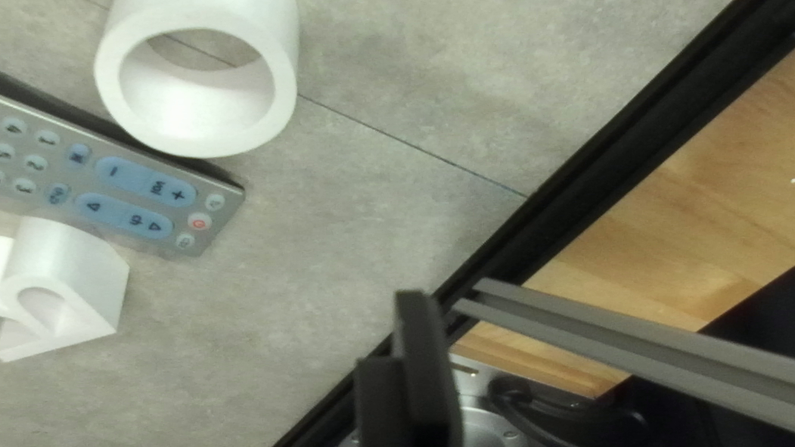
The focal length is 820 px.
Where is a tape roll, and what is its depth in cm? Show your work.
Position in the image: (200, 2)
Edge pixels: (100, 42), (298, 52)
Span in the image = √((298 − 100)² + (52 − 42)²) = 198 px
Physical span ≈ 6.3 cm
Distance = focal length × physical span / span in the image = 820 × 6.3 / 198 = 26.1 cm
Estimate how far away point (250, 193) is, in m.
0.364
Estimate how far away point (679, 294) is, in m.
0.431
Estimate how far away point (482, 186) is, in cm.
36.5
